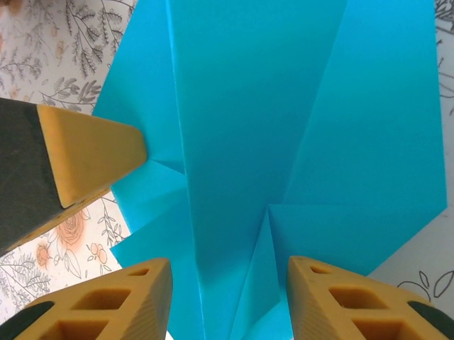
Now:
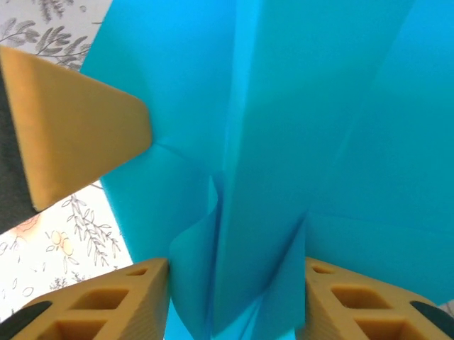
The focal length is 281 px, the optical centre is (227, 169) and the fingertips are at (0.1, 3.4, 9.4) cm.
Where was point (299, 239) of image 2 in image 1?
[265, 230]
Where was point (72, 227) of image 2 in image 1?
[106, 239]
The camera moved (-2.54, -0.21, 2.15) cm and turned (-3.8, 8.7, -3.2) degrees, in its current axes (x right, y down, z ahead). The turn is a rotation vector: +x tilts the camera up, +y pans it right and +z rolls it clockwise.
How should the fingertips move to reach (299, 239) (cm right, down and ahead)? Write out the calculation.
Match in image 1: (265, 230)
Lens distortion: small
Corrected for the turn = (265, 230) rotated by (3.8, -8.7, 3.2) degrees = (219, 211)
Disparity in x = 219 - 299 = -80 px
Pixels from centre = 219 - 227 = -8 px
Depth = (focal length · move right - pixels from centre · move ahead) / disparity = (281 · (-2.54) - (-8) · 2.15) / (-80) = (-713.74 - (-17.2)) / (-80) = -696.54 / (-80) = 8.7 cm
Right of the camera = (x - centre x) · depth / focal length = (299 - 227) · 8.7 / 281 = 2.2 cm
Down from the camera = (y - centre y) · depth / focal length = (239 - 169) · 8.7 / 281 = 2.2 cm
Offset = (right, down, depth) - fingertips = (2.2, 2.2, 8.7) - (0.1, 3.4, 9.4) = (2.1, -1.2, -0.7) cm
Between the fingers? maybe
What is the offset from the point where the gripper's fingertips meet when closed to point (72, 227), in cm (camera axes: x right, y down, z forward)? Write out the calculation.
Match in image 1: (106, 239)
Lens distortion: small
Corrected for the turn = (106, 239) rotated by (3.8, -8.7, 3.2) degrees = (50, 216)
Disparity in x = 50 - 72 = -22 px
Pixels from centre = 50 - 227 = -177 px
Depth = (focal length · move right - pixels from centre · move ahead) / disparity = (281 · (-2.54) - (-177) · 2.15) / (-22) = (-713.74 - (-380.55)) / (-22) = -333.19 / (-22) = 15.1 cm
Right of the camera = (x - centre x) · depth / focal length = (72 - 227) · 15.1 / 281 = -8.3 cm
Down from the camera = (y - centre y) · depth / focal length = (227 - 169) · 15.1 / 281 = 3.1 cm
Offset = (right, down, depth) - fingertips = (-8.3, 3.1, 15.1) - (0.1, 3.4, 9.4) = (-8.4, -0.3, 5.7) cm
Between the fingers? no
